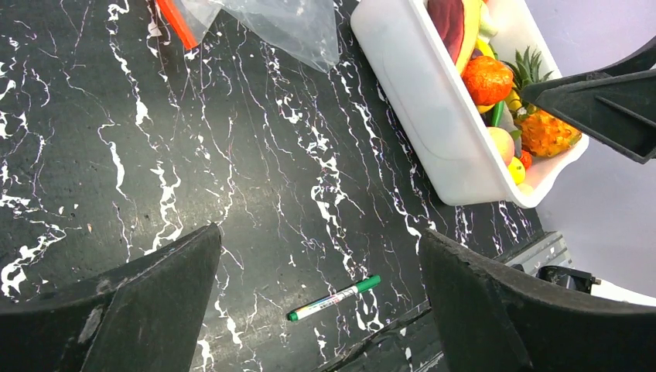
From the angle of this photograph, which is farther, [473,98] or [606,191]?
[606,191]

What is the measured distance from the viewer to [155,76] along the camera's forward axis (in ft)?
1.266

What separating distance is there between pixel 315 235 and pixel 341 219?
1.91 inches

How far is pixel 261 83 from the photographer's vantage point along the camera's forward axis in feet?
1.493

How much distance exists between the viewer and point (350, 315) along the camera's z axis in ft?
1.447

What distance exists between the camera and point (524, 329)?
0.069m

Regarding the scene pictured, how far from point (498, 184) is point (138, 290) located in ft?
1.575

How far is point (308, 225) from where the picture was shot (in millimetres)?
440

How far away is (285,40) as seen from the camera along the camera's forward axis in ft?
1.604

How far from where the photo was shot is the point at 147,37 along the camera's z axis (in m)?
0.391

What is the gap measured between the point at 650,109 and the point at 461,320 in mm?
243

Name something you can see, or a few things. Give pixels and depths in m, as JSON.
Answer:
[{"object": "tub", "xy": [433, 116], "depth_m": 0.495}]

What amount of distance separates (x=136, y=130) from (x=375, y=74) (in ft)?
1.256

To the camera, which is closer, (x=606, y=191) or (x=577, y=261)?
(x=606, y=191)

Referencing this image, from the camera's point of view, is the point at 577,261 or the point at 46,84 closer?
the point at 46,84

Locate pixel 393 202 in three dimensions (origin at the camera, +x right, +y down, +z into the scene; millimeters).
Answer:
(112, 21, 526)

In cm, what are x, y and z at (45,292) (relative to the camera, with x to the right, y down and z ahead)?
(-24.5, 9.1, 29.2)

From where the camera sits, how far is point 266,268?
1.310ft
